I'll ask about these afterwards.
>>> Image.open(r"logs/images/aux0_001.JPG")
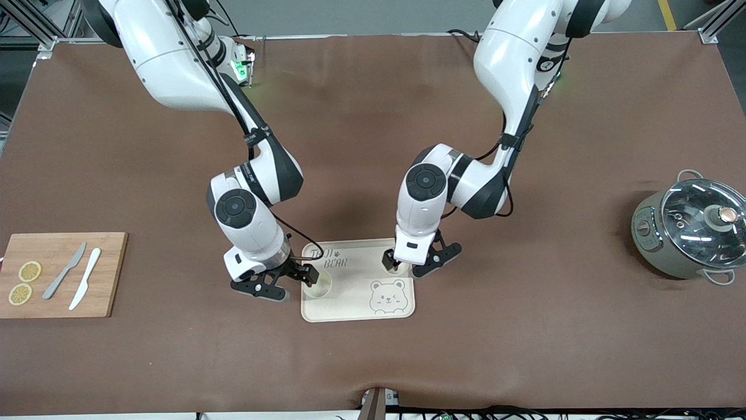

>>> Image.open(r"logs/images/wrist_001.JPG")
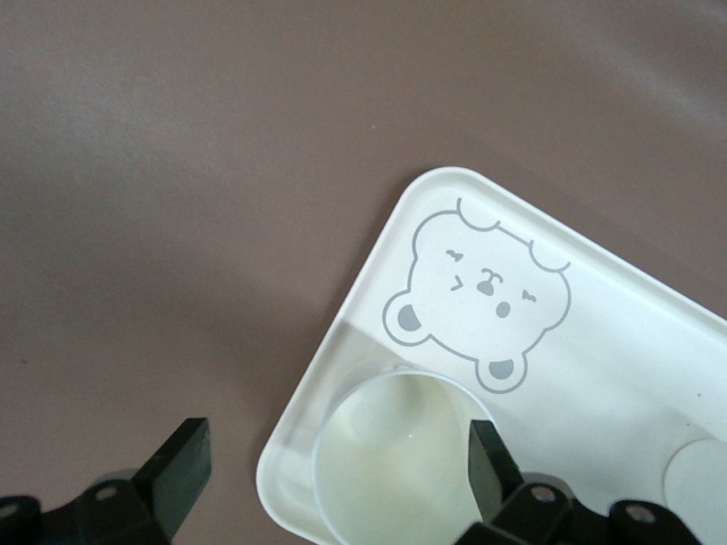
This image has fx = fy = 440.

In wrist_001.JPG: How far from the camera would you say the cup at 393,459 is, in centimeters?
23.8 centimeters

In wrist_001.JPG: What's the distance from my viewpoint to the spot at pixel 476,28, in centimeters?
25.5 centimeters

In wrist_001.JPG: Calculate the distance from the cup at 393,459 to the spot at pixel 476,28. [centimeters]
24.9 centimeters

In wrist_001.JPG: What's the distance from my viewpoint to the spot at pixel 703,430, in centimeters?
27.2 centimeters

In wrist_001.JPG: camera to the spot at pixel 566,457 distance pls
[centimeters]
26.3 centimeters

